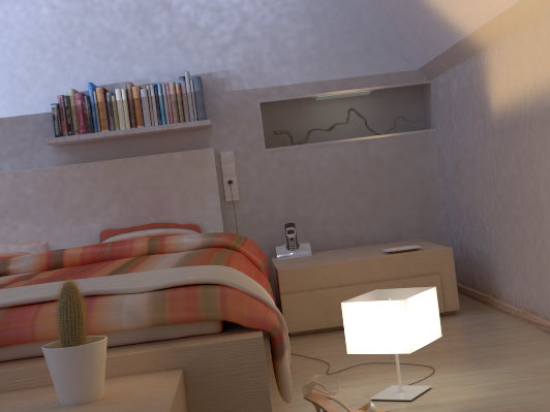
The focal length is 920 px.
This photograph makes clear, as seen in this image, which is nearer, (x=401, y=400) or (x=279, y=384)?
(x=279, y=384)

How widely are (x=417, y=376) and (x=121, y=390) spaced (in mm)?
1420

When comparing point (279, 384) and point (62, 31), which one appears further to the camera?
point (62, 31)

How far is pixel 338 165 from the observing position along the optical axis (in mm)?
5349

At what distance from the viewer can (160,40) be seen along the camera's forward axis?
5.30m

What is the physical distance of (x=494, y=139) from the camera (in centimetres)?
420

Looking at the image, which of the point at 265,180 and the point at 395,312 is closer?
the point at 395,312

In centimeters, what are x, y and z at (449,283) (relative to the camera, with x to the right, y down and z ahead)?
(85, 38, 444)

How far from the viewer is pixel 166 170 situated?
5207 millimetres

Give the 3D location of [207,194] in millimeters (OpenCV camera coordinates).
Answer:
(-384, -65, 5220)

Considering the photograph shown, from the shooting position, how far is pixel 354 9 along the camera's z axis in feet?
17.1

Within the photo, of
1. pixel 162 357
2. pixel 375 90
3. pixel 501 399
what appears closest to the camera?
pixel 162 357

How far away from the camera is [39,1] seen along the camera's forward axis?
17.3 ft

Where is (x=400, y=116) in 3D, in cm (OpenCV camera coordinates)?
(75, -54, 548)

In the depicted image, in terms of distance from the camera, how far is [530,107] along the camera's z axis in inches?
143

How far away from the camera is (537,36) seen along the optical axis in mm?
3469

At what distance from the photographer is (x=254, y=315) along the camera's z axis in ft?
7.89

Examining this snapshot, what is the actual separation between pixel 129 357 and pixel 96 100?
3022 millimetres

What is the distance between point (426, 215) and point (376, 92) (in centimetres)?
85

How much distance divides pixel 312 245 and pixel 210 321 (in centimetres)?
294

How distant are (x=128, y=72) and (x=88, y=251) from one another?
1.47 metres

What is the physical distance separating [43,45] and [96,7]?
1.22 feet

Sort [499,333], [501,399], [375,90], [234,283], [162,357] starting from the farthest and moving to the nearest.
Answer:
[375,90], [499,333], [501,399], [234,283], [162,357]
